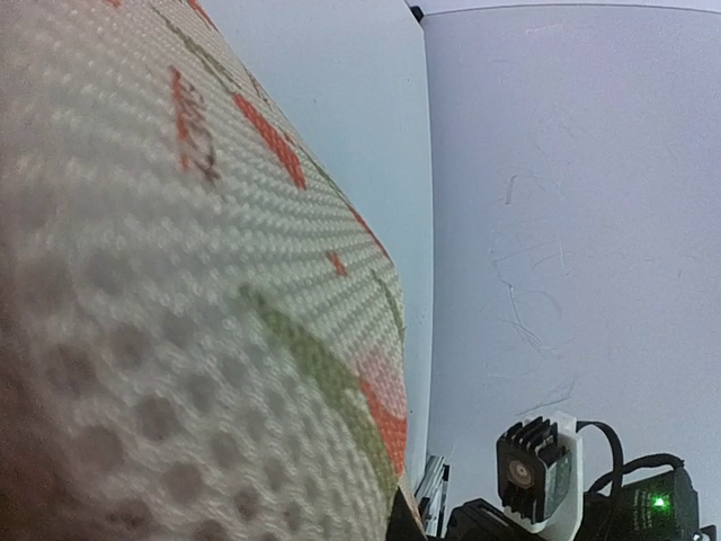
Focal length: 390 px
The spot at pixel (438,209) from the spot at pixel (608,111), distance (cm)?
30.4 cm
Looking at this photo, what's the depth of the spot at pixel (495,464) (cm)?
55.3 cm
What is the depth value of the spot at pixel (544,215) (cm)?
50.0 cm
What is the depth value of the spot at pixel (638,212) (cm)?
44.1 cm
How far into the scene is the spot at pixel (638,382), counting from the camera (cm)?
45.3 cm
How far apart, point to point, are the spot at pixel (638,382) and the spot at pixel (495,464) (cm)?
26.8 cm
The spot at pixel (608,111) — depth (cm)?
44.2 cm
